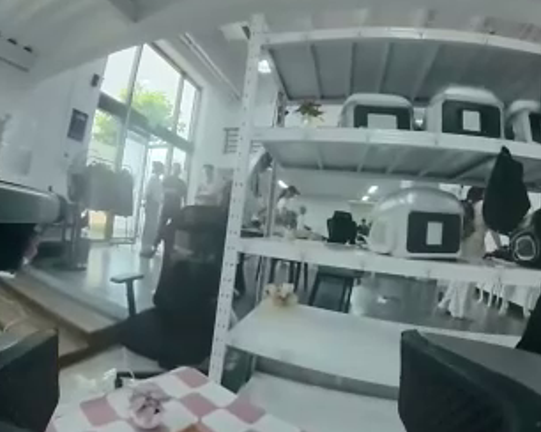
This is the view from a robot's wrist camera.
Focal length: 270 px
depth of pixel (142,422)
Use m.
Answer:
0.420
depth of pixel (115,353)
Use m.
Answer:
1.637
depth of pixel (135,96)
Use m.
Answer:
4.067
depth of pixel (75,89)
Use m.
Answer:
2.901
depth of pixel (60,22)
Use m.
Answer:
1.757
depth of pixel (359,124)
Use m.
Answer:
1.023
